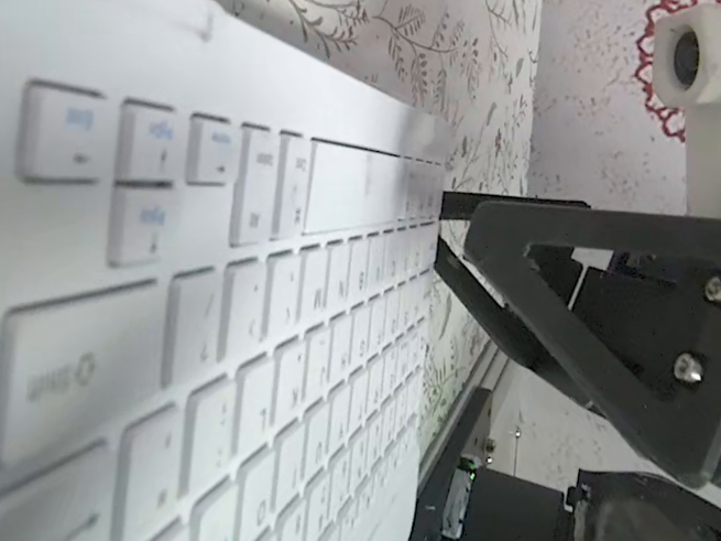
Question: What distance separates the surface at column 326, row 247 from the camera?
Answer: Approximately 163 millimeters

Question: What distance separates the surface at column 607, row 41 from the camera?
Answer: Approximately 654 millimeters

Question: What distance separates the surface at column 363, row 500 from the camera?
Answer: Approximately 228 millimeters

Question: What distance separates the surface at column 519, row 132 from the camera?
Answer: Approximately 585 millimeters

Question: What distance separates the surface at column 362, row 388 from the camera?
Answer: Approximately 204 millimeters

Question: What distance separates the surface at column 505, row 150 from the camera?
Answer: Approximately 533 millimeters

